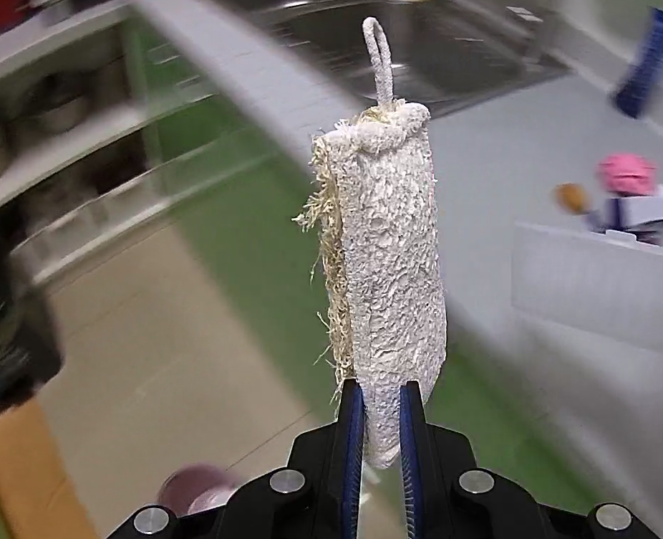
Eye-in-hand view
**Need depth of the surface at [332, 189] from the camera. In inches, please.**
3.5 in, roughly.

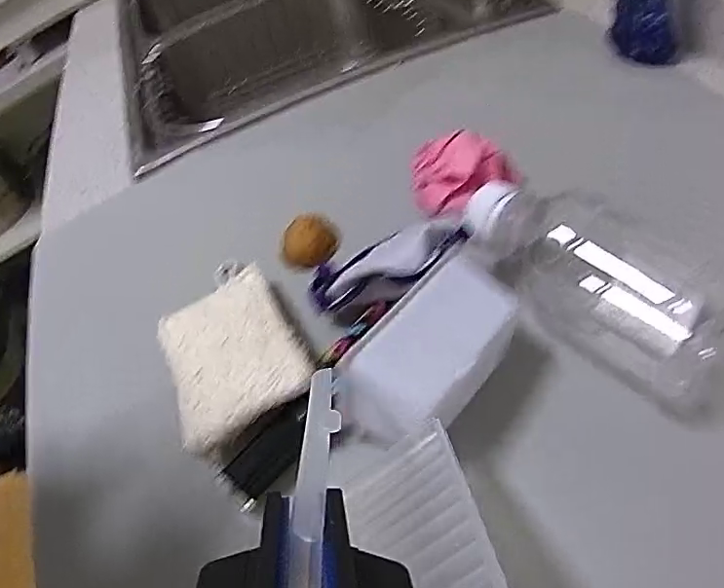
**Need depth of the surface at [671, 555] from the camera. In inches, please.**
7.5 in, roughly.

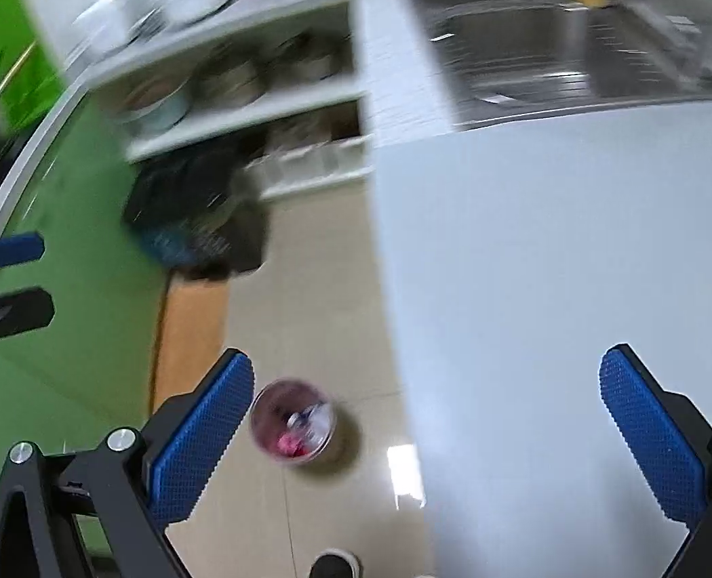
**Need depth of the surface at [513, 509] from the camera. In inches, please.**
8.4 in, roughly.

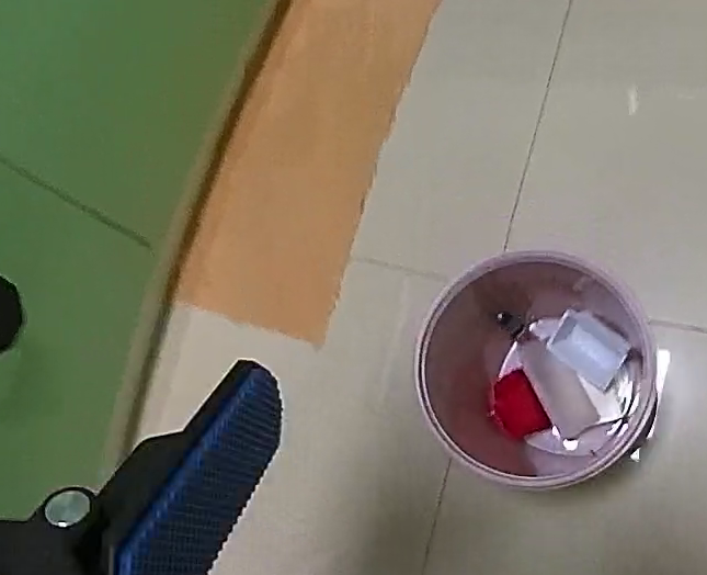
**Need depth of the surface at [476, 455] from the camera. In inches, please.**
24.1 in, roughly.

